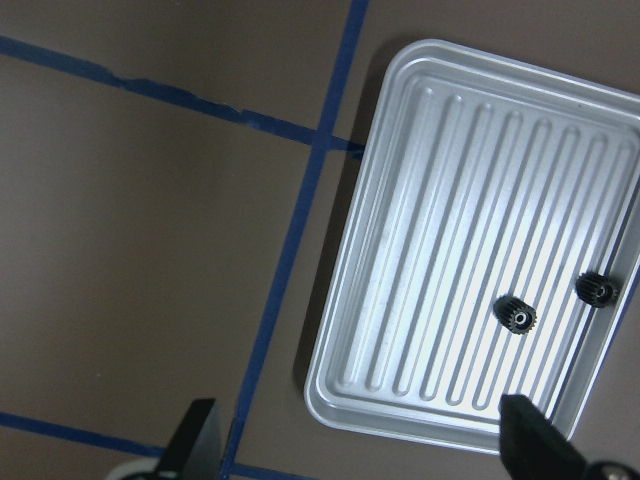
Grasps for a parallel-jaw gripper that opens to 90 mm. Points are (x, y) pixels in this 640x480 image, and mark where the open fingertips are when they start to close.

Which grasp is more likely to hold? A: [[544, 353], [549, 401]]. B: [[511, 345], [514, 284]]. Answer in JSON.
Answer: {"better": "B", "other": "misses"}

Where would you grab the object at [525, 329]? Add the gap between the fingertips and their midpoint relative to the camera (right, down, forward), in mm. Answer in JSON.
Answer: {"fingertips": [[494, 338], [536, 290]], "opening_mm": 43, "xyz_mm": [133, 52, 321]}

